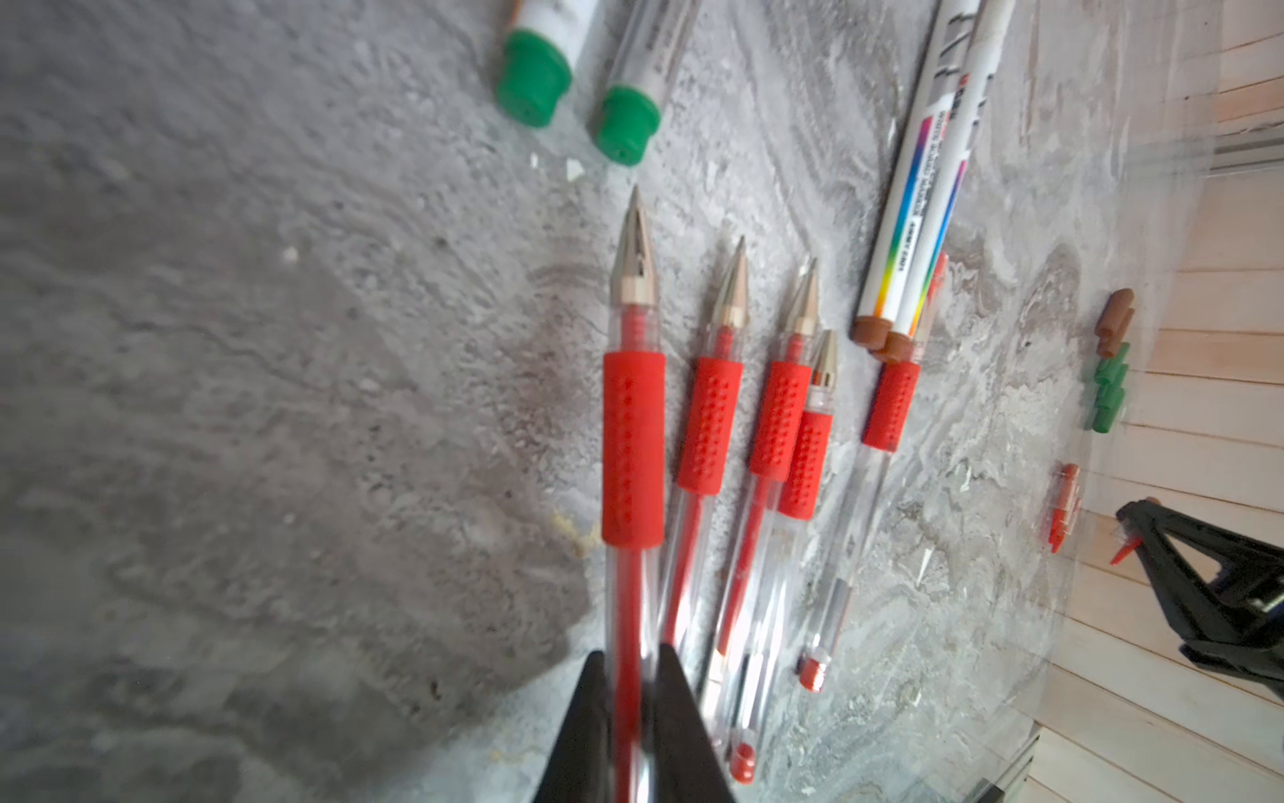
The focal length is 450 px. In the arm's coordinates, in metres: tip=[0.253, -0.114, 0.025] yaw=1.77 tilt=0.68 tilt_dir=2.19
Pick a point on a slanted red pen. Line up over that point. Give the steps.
Slanted red pen: pixel (715, 394)
Where the gripper would land: (603, 636)
Error right in the picture ~ 0.025 m
Error up in the picture ~ 0.051 m
Picture right, in the arm's axes = (cos(yaw), sin(yaw)) = (cos(1.77), sin(1.77)) = (-0.198, 0.980)
Picture up, in the arm's axes = (-sin(yaw), cos(yaw)) = (-0.980, -0.198)
Move = error right * picture right + error up * picture up = 0.025 * (-0.198, 0.980) + 0.051 * (-0.980, -0.198) = (-0.055, 0.014) m
Goal = tip + move = (0.253, -0.114) + (-0.055, 0.014) = (0.198, -0.100) m
Distance to move = sqrt((-0.055)**2 + 0.014**2) = 0.057 m
Already lined up (within 0.02 m)? 0.057 >= 0.02, so no
